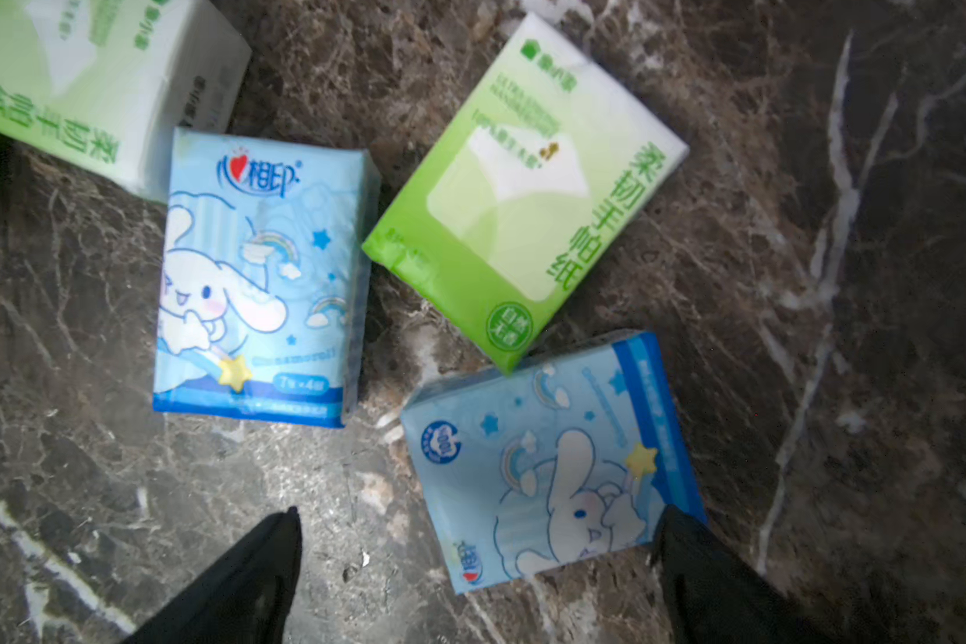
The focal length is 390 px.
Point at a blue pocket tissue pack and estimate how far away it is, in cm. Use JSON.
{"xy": [271, 205], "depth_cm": 10.3}
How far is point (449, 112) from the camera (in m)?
0.128
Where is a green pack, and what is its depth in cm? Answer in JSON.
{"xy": [551, 157], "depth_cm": 9.8}
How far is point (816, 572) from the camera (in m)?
0.131
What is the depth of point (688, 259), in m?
0.127
